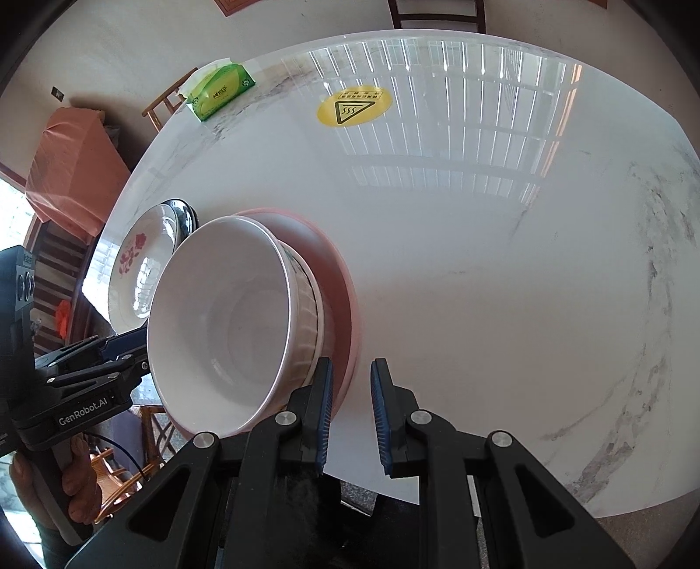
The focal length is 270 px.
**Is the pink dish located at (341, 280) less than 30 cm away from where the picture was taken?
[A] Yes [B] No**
A

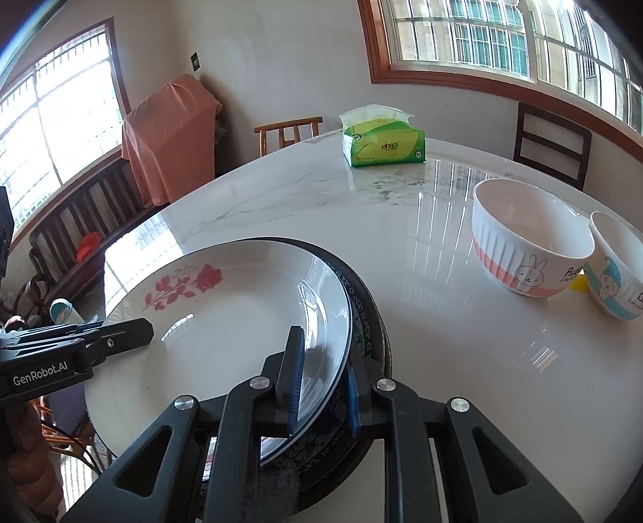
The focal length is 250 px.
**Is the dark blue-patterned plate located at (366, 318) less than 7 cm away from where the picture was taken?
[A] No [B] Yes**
A

